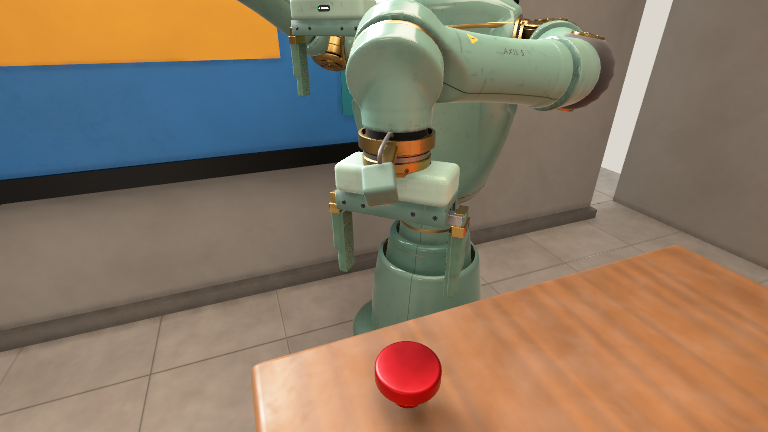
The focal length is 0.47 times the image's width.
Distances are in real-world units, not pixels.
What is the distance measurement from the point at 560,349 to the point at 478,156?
474mm

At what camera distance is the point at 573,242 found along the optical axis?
2.238 m

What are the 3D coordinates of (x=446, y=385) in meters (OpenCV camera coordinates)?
(0.074, 0.200, 0.441)

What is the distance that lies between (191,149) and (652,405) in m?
1.517

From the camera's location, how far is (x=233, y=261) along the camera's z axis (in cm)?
175.9

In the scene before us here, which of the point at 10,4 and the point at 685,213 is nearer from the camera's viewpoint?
the point at 10,4

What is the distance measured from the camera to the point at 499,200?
2.217 metres

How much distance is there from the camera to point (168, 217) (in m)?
1.568

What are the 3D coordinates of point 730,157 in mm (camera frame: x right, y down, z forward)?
(1903, -321, 2056)

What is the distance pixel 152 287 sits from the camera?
166.9 centimetres

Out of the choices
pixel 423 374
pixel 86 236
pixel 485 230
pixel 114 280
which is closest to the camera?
pixel 423 374

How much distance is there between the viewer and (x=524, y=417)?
40.5 cm

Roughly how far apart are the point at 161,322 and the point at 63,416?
0.452 metres

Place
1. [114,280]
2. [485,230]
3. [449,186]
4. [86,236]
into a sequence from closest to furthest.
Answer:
[449,186] < [86,236] < [114,280] < [485,230]

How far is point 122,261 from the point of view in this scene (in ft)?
5.166

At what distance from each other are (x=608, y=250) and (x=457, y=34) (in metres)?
2.250

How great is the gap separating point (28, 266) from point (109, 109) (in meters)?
0.734

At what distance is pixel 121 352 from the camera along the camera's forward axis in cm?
149.0

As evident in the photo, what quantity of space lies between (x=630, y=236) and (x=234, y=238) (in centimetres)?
227.6

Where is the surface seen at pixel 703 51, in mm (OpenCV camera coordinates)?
(1784, -918, 2090)

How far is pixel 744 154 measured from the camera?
1.997 metres

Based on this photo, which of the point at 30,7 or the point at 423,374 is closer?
the point at 423,374

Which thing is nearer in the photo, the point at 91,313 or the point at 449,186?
the point at 449,186
